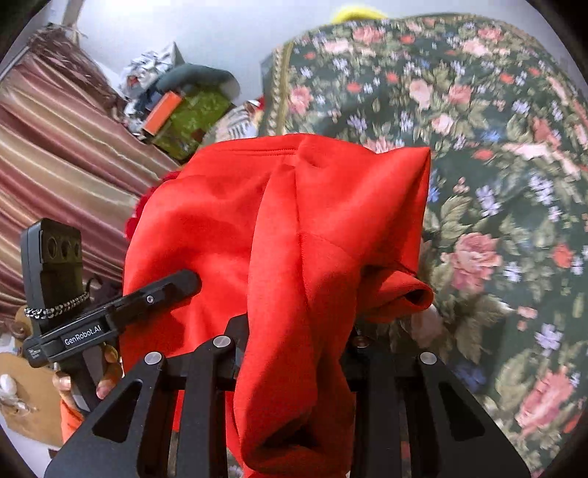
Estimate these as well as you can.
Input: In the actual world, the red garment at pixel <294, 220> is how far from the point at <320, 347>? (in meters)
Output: Looks like 0.049 meters.
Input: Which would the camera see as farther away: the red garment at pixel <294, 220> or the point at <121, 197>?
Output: The point at <121, 197> lies farther out.
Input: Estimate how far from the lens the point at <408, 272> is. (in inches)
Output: 3.7 inches from the camera.
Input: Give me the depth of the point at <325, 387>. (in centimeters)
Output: Roughly 6.4 centimeters.
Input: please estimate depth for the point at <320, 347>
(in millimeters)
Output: Roughly 69 millimeters from the viewpoint.
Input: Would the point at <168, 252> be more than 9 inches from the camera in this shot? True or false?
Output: False
